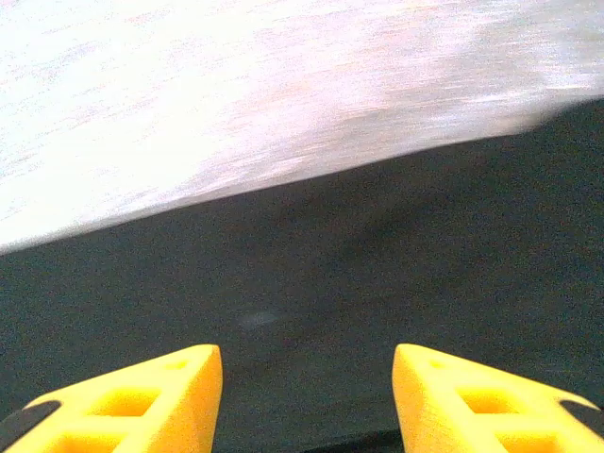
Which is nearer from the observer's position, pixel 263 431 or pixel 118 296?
pixel 263 431

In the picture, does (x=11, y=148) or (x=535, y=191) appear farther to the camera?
(x=11, y=148)

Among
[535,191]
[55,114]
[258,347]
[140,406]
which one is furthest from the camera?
[55,114]

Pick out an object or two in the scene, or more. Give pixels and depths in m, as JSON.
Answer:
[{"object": "pale tabletop", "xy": [237, 105], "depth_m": 0.184}]

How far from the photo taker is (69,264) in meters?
0.199

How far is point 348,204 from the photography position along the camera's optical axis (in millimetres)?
168

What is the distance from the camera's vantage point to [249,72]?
18.4 cm

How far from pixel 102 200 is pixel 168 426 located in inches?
6.58

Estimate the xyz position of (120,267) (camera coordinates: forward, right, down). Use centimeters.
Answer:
(19.2, -9.7, 2.3)

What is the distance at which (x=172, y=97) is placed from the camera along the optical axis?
192 millimetres

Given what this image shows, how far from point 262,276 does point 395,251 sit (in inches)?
2.46

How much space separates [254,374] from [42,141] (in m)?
0.176

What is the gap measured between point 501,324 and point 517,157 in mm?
70

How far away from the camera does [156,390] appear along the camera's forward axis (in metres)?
0.069

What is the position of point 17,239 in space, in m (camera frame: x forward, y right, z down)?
(0.208, -0.164, 0.009)

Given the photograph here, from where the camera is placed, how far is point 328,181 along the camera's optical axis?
0.171 metres

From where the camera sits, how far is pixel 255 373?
0.566 feet

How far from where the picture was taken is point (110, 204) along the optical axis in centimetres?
19.6
